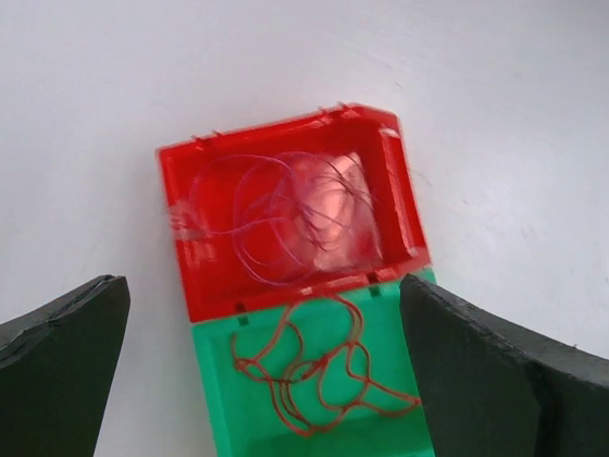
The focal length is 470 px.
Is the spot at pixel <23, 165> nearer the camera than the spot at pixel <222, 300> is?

No

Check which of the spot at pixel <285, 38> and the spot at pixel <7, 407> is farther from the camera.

spot at pixel <285, 38>

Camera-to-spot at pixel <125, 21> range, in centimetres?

39

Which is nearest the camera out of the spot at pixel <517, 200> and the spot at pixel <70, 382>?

spot at pixel <70, 382>

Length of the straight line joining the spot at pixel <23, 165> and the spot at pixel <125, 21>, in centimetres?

15

